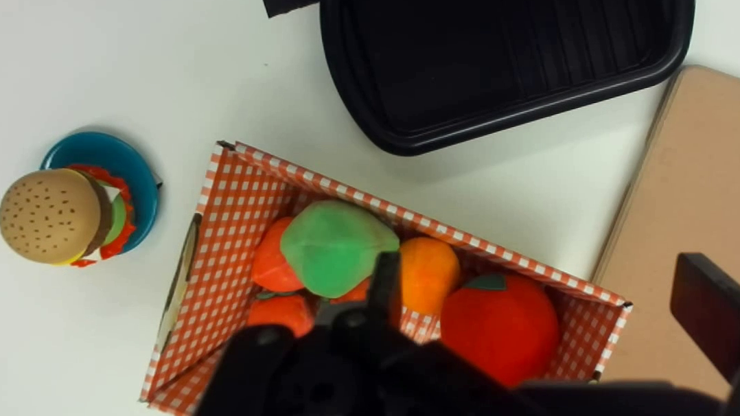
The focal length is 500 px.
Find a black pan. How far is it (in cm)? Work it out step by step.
Location: (509, 43)
Edges: (326, 55), (684, 55)
Size in the image = 684 - 326 = 358 px
Actual size ≈ 25.0 cm
Distance from the camera = focal length · actual size / size in the image = 500 · 25.0 / 358 = 34.9 cm
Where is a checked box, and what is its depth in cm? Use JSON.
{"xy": [229, 251], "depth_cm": 34.2}
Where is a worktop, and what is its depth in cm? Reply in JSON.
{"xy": [202, 79], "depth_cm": 39.2}
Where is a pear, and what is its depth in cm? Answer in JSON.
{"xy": [336, 248], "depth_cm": 30.4}
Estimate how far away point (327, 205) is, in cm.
32.0
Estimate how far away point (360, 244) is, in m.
0.307
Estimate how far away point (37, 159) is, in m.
0.406
